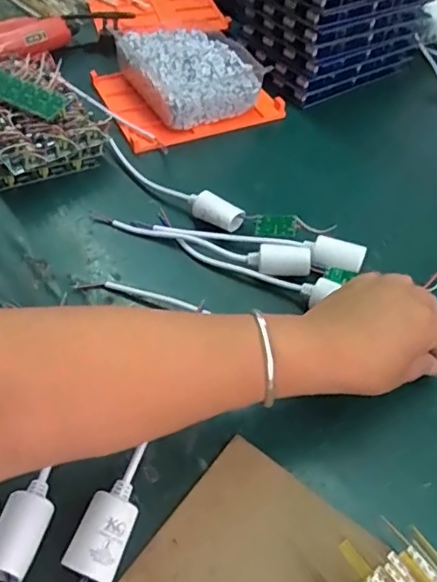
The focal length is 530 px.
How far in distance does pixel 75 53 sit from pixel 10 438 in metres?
0.612

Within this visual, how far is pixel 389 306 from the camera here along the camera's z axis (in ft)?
1.129

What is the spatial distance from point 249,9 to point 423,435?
553 millimetres

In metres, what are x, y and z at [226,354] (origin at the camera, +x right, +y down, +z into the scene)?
(0.004, 0.036, 0.298)

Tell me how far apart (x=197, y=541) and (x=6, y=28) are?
64.2 centimetres

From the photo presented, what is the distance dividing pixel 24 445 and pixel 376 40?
24.10 inches

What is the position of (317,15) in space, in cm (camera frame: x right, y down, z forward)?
(10.8, -30.2, 57.4)

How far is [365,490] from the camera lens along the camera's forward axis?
1.170ft

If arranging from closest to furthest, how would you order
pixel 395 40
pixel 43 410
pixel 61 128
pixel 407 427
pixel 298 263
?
pixel 43 410 < pixel 407 427 < pixel 298 263 < pixel 61 128 < pixel 395 40

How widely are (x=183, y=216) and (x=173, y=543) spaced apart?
291 mm

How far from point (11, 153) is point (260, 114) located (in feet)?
0.945

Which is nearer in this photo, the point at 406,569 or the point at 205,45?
the point at 406,569

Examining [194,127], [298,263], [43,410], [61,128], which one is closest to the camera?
[43,410]

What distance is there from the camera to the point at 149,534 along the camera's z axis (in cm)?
32.5

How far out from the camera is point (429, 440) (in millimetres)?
379

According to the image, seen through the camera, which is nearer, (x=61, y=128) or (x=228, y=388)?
(x=228, y=388)

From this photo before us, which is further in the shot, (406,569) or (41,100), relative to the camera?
(41,100)

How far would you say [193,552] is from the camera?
32.0 centimetres

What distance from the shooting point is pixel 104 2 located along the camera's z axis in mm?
798

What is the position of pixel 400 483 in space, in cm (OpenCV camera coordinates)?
(11.9, 12.6, 35.9)

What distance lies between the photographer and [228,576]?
312 millimetres

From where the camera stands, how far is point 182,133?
0.587 meters

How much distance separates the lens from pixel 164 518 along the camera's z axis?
0.332 m
